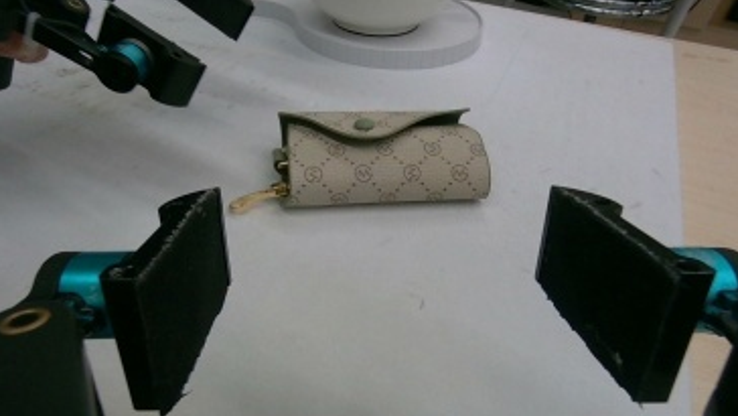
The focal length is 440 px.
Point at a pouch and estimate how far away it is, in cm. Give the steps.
Location: (386, 169)
Opposite edges: (274, 162), (485, 151)
Apparent span = sqrt((485 - 274)^2 + (162 - 151)^2) = 211 px
Real span: about 10.8 cm
Depth = focal length * real span / apparent span = 440 * 10.8 / 211 = 22.5 cm
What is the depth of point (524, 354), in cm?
16.9
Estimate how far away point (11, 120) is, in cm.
27.6
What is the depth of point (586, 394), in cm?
15.8
